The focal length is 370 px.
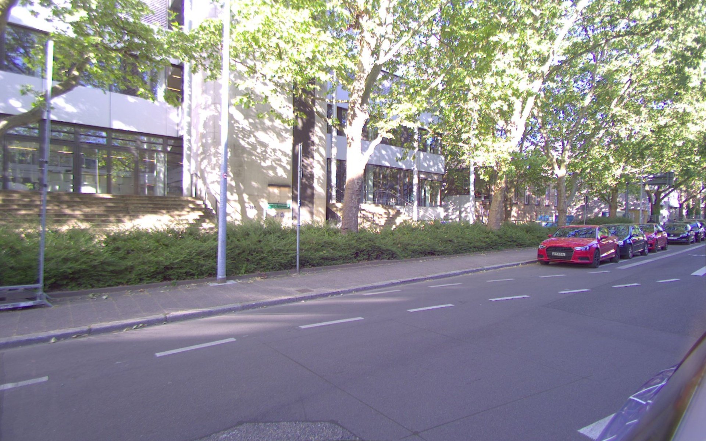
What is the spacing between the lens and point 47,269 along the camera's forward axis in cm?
630

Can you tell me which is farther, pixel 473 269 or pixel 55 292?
pixel 473 269

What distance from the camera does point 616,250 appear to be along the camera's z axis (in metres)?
13.4

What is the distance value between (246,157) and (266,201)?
7.30 feet

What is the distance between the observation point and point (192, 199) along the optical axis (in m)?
16.2

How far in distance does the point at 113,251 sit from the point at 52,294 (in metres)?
1.81

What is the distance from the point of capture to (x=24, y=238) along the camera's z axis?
7.34m

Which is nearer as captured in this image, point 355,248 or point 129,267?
point 129,267

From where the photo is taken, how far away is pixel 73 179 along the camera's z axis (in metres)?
16.9

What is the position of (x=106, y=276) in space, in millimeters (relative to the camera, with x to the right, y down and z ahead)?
(-4585, 1104, 6924)

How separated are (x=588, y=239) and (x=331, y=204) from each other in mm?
12711

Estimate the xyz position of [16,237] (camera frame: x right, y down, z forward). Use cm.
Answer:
(-666, 41, 732)

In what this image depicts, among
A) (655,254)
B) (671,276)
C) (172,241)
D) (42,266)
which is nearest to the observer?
(42,266)

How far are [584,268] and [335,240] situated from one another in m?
7.82

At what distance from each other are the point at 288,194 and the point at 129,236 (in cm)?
1061

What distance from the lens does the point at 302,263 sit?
9775mm

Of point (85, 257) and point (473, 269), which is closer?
point (85, 257)

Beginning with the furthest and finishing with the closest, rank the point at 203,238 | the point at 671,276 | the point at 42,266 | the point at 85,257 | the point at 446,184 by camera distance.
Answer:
the point at 446,184 → the point at 671,276 → the point at 203,238 → the point at 85,257 → the point at 42,266

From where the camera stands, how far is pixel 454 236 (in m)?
14.5

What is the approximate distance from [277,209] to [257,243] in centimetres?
860

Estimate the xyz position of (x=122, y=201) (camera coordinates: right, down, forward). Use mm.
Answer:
(-8614, -540, 13952)

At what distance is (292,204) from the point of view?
18656mm

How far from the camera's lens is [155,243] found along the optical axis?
27.6ft
